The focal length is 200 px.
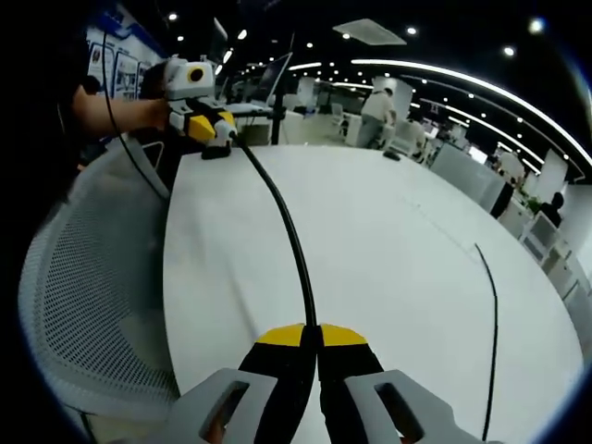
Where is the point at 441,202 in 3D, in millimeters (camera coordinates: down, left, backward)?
(-98, -503, -577)

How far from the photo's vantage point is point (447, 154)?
86.9cm

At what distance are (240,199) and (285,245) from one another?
153 mm

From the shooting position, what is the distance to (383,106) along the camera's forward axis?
274.4 centimetres

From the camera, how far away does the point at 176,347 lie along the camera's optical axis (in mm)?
141

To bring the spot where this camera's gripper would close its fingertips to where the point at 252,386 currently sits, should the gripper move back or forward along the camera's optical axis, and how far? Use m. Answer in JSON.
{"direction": "back", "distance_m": 0.080}

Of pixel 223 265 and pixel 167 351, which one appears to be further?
pixel 223 265

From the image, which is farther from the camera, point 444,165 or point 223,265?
point 444,165

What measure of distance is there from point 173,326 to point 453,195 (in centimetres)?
102.2

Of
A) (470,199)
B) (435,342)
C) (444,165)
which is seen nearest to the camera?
(435,342)

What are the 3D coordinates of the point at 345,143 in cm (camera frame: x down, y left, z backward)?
(-193.7, -96.8, -407.6)

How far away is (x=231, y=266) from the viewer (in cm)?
24.2

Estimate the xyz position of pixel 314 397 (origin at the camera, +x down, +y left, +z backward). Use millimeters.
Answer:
(154, -10, -130)

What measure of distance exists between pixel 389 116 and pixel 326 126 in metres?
2.152

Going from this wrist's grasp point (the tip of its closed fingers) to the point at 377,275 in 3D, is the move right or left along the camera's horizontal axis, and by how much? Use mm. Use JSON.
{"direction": "right", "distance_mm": 106}

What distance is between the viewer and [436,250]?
1.111ft

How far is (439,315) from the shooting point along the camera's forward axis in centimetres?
21.4

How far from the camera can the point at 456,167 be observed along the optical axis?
2.691 feet

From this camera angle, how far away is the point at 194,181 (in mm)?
409

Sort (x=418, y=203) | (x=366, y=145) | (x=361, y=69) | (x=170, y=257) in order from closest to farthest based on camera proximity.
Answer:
1. (x=170, y=257)
2. (x=418, y=203)
3. (x=366, y=145)
4. (x=361, y=69)

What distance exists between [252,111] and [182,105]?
451 mm

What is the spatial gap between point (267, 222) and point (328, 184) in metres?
0.227

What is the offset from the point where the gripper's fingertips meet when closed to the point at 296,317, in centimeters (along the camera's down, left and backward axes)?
(3.6, 1.1, -7.5)

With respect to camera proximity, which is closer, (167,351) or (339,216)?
(167,351)

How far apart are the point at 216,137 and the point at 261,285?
0.191m

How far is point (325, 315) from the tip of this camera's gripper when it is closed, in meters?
0.092

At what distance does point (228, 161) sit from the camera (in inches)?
20.84
